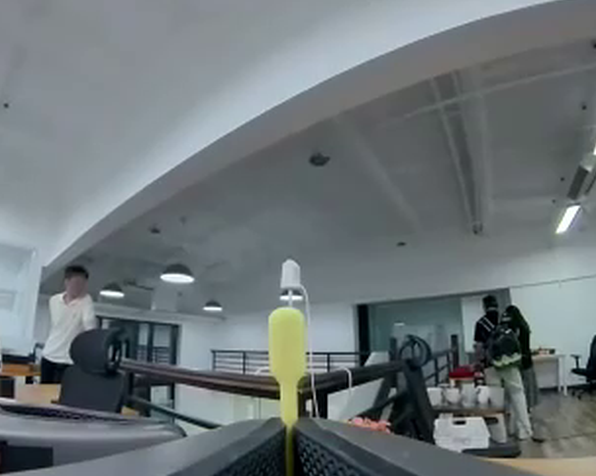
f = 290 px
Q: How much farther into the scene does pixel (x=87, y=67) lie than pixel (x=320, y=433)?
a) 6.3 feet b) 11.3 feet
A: a) 6.3 feet
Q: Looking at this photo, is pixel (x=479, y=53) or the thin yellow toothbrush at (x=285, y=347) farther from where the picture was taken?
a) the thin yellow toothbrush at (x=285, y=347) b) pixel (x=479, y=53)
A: b) pixel (x=479, y=53)
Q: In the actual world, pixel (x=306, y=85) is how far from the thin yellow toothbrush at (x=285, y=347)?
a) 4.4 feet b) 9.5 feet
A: a) 4.4 feet
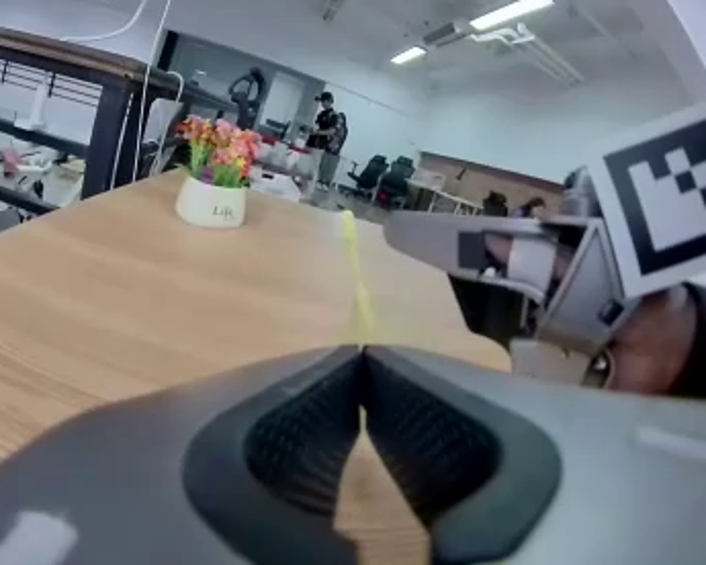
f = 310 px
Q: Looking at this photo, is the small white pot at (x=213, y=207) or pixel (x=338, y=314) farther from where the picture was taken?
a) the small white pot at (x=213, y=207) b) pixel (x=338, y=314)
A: a) the small white pot at (x=213, y=207)
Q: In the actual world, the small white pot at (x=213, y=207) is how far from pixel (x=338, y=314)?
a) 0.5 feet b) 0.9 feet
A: b) 0.9 feet
